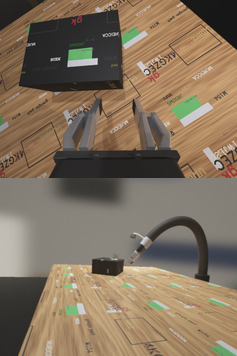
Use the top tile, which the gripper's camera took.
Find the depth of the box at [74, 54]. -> roughly 6.5 inches
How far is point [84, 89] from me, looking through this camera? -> roughly 8.9 inches
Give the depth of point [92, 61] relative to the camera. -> roughly 6.2 inches
